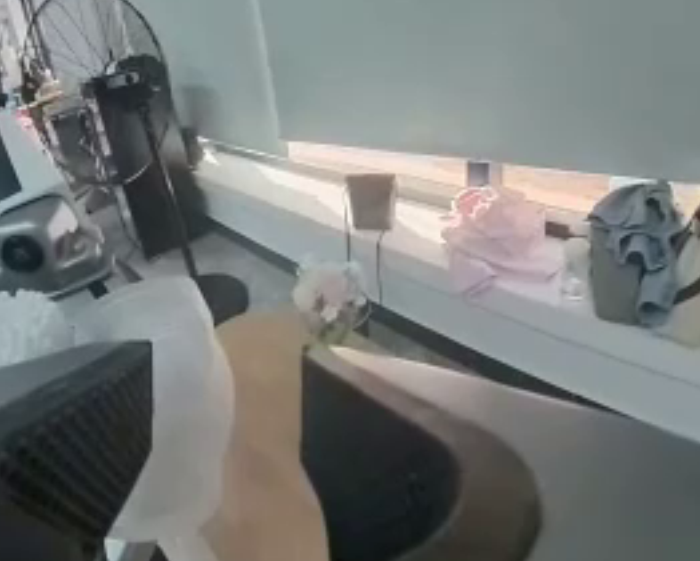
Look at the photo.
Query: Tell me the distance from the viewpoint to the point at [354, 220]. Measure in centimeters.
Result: It's about 140.7 centimeters away.
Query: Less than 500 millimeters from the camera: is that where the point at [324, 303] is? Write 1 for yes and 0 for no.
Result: 0
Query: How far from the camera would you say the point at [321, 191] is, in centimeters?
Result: 166.4 centimeters from the camera.
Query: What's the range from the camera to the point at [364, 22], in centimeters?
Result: Close to 110.5 centimeters.
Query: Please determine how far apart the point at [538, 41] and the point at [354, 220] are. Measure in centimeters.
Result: The distance is about 79.3 centimeters.
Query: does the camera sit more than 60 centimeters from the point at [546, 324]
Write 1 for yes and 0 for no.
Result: 1
